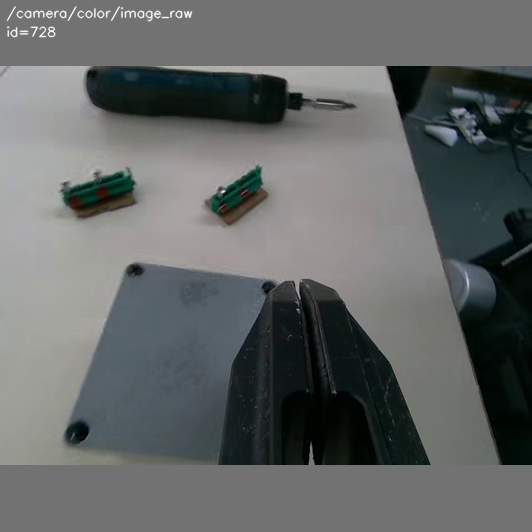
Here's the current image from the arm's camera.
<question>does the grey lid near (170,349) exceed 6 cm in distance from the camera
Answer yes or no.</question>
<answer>Yes</answer>
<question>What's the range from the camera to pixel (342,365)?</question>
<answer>6.1 cm</answer>
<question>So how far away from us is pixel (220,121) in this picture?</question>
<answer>28.5 cm</answer>
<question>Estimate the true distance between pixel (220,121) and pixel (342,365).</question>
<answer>27.2 cm</answer>
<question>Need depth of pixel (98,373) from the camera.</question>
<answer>11.5 cm</answer>
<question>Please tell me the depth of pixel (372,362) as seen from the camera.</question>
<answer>6.4 cm</answer>
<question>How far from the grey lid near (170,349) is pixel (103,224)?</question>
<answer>13.2 cm</answer>
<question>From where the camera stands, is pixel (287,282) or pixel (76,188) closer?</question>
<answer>Pixel (287,282)</answer>
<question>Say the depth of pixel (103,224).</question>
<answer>21.6 cm</answer>
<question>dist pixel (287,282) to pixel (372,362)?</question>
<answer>3.8 cm</answer>
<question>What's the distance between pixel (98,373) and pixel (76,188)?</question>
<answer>14.4 cm</answer>
